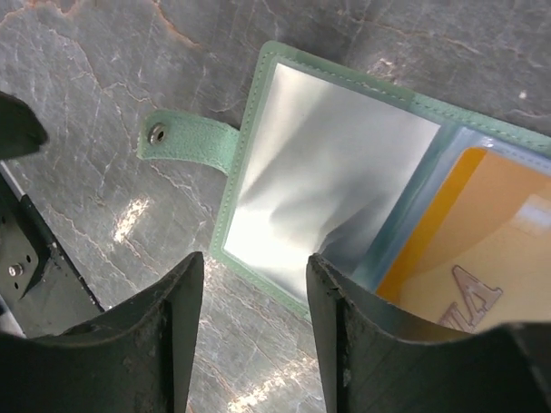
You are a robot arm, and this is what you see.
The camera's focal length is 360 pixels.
The side-to-side move that centers the gripper on the tan-orange credit card at <471, 271> is 71 millimetres to the right.
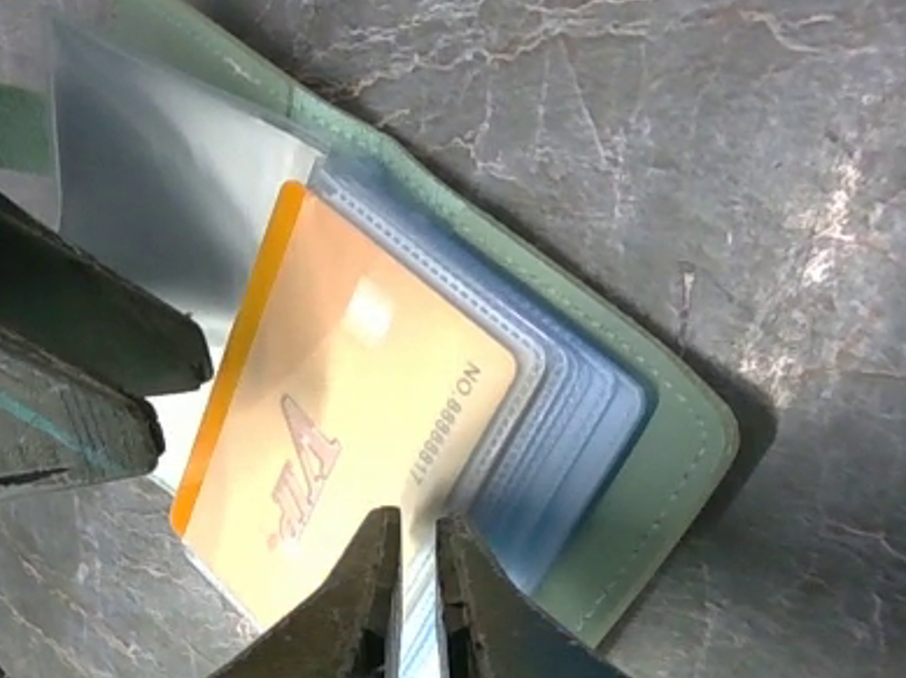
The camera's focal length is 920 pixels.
The side-to-side move that centers the gripper on the tan-orange credit card at <357, 392> is 10 millimetres to the left.
